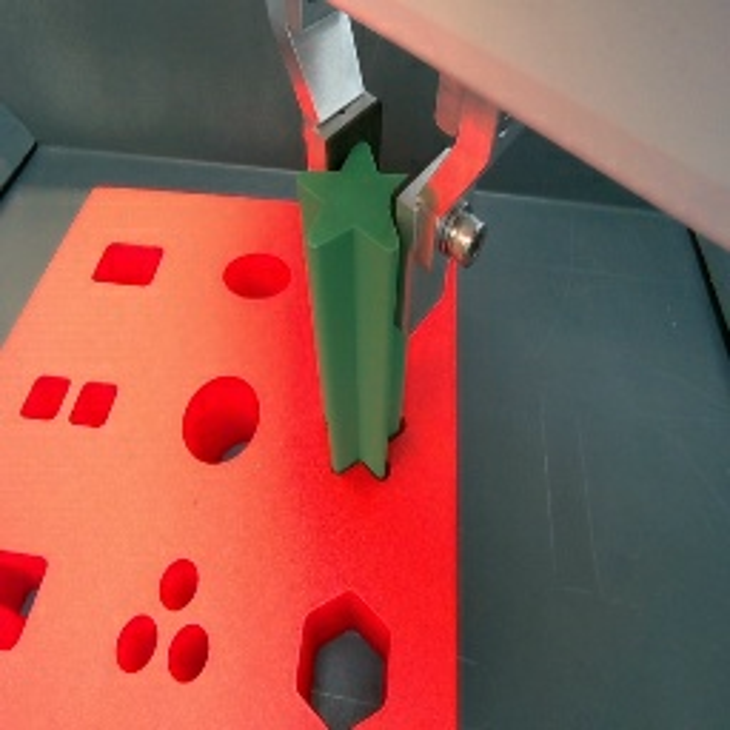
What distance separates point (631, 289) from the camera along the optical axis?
30.8cm

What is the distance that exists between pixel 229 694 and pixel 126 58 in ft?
1.135

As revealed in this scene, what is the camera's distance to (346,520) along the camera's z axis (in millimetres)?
183

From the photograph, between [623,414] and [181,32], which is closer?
[623,414]

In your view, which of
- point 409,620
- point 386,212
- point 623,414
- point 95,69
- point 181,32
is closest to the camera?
point 386,212

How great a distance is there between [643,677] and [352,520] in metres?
0.147

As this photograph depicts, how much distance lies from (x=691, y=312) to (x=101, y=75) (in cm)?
45.5

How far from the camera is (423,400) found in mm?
210

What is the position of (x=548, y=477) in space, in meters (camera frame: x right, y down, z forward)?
(0.107, 0.047, 0.246)

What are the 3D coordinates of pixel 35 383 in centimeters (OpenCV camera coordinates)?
(-15.6, 0.7, 21.5)

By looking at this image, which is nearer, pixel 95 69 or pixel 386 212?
pixel 386 212

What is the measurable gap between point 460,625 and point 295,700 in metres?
0.092

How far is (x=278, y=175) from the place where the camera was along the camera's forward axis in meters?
0.366

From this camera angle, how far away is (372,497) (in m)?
0.188

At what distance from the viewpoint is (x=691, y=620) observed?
0.213m

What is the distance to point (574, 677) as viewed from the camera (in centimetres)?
20.2

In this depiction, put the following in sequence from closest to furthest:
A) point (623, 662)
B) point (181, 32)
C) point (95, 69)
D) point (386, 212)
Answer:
point (386, 212), point (623, 662), point (181, 32), point (95, 69)

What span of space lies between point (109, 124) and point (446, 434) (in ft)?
1.134

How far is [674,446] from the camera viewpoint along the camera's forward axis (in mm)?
254

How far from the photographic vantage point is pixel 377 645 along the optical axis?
188 mm

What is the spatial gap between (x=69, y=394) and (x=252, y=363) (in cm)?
8.7

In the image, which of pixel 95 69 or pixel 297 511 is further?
pixel 95 69

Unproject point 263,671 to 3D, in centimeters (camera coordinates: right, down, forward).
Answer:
(-3.3, 8.2, 15.8)
